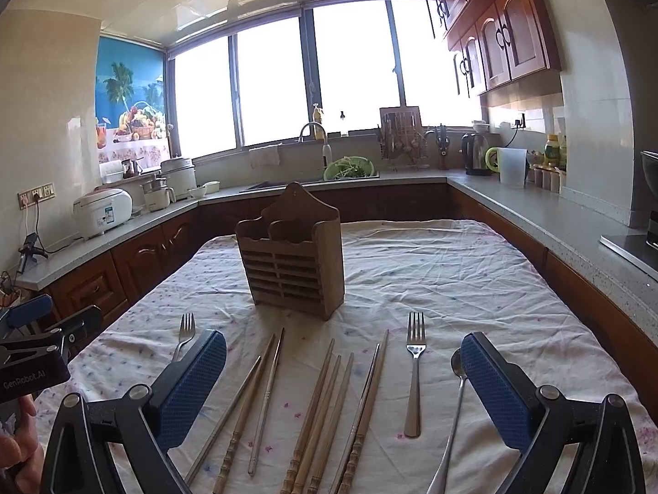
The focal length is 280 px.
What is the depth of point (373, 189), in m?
1.397
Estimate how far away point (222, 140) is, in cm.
212.0
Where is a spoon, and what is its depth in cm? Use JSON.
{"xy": [450, 431], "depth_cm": 19.7}
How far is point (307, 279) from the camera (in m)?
0.381
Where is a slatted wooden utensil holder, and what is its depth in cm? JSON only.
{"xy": [293, 255], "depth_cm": 37.5}
